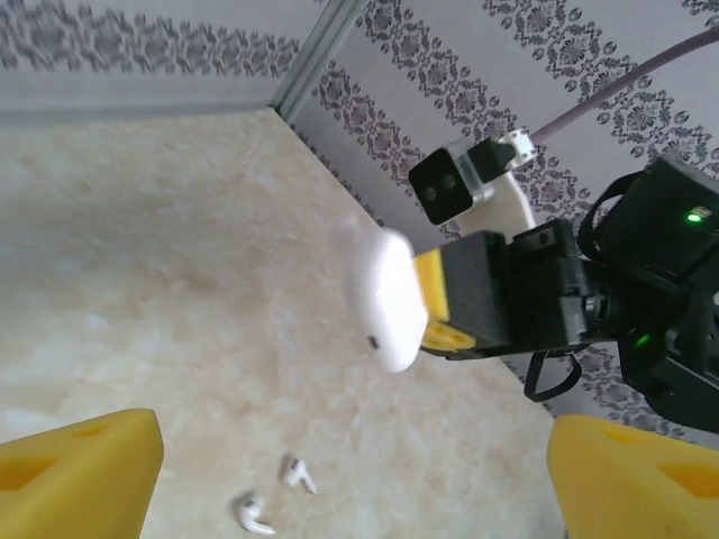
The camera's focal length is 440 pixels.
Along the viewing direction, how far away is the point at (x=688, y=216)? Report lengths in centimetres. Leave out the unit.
23.3
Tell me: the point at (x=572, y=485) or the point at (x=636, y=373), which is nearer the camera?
point at (x=572, y=485)
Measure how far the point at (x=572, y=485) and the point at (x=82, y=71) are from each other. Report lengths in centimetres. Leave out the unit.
56.0
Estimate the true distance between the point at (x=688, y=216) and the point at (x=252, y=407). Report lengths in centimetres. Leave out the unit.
34.0
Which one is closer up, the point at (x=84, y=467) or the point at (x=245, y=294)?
point at (x=84, y=467)
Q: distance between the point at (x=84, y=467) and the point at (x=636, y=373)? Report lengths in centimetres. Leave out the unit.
29.8
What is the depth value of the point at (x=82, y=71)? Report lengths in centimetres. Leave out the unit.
46.0
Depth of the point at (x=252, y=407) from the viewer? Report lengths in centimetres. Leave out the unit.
38.5
